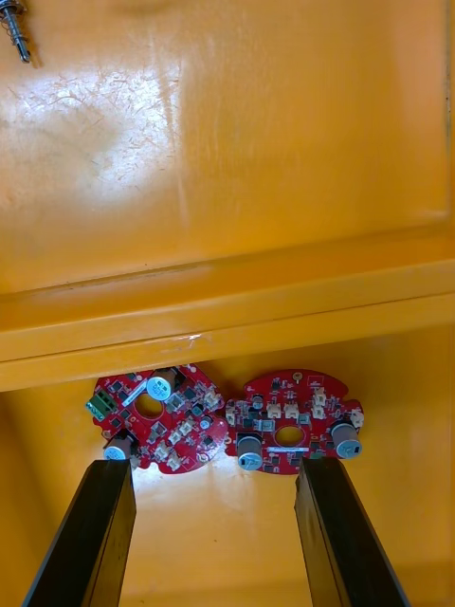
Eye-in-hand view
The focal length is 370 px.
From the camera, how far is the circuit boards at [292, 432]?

10.0 inches or so.

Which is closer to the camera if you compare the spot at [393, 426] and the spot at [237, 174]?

Going with the spot at [237, 174].

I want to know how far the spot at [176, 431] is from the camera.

About 9.5 inches from the camera.

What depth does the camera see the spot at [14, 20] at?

Looks like 7.3 inches.

